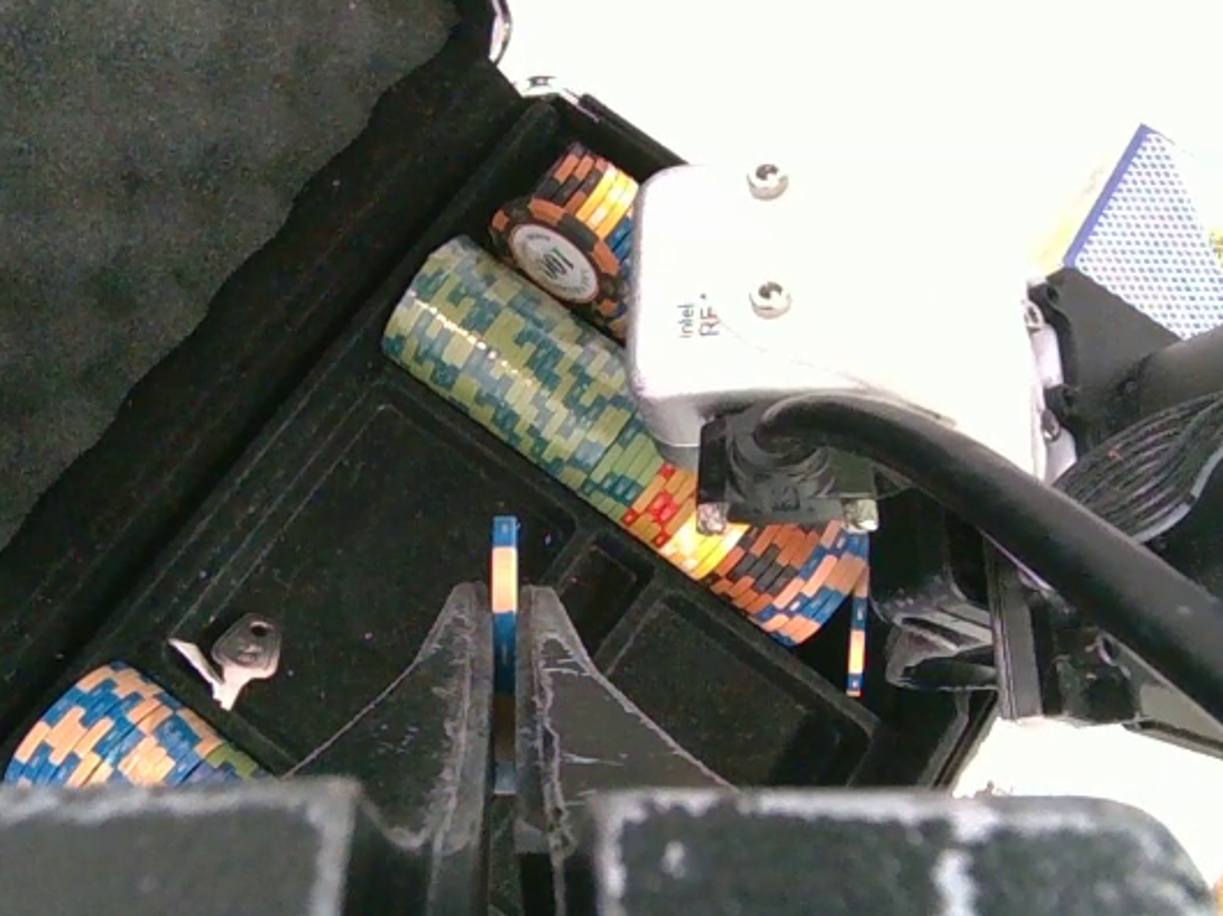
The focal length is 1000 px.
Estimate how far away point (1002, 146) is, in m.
0.34
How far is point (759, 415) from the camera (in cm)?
12.6
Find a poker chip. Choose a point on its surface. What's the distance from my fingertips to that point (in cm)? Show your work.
Where the fingertips would meet: pixel (508, 608), depth ~ 14.9 cm
Poker chip: pixel (565, 230), depth ~ 24.9 cm
Ahead = object depth - fingertip depth = 24.9 - 14.9 = 10.0 cm
Right of the fingertips ~ 1.3 cm
Down from the fingertips ~ -8.3 cm
Distance = sqrt(ahead**2 + right**2 + down**2) = sqrt(10.0**2 + 1.3**2 + (-8.3)**2) = 13.1 cm
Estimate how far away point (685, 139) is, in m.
0.33
